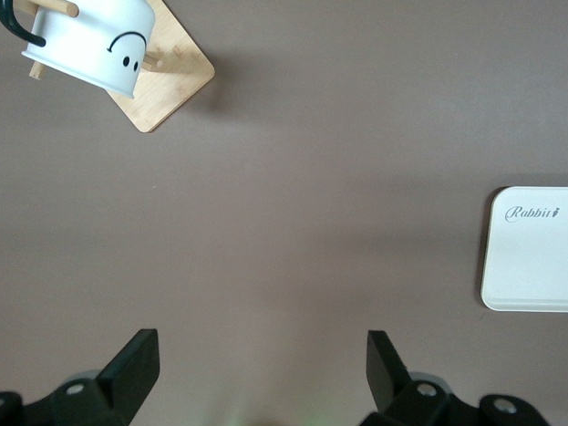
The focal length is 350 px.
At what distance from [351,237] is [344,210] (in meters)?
0.050

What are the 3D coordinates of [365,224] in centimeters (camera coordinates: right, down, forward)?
(14.0, 2.1, 60.7)

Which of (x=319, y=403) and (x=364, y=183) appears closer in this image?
(x=364, y=183)

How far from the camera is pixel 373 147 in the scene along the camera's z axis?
0.583 meters

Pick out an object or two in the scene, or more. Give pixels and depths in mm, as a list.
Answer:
- cup (91,43): 295 mm

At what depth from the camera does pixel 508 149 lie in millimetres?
574

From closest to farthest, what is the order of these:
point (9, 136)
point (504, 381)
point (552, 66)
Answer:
point (552, 66) → point (9, 136) → point (504, 381)

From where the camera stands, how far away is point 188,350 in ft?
2.182

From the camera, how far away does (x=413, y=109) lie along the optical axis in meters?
0.569

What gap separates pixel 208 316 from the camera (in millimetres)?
650

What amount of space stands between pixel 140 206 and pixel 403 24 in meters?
0.523

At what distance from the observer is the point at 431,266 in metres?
0.616

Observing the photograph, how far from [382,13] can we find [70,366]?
33.15 inches

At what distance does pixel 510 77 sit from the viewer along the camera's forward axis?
1.817ft

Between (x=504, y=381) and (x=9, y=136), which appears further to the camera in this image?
(x=504, y=381)

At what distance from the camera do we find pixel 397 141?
1.901 feet

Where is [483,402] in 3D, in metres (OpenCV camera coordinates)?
(0.056, 0.053, 0.098)

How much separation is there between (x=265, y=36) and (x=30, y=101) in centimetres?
40.8
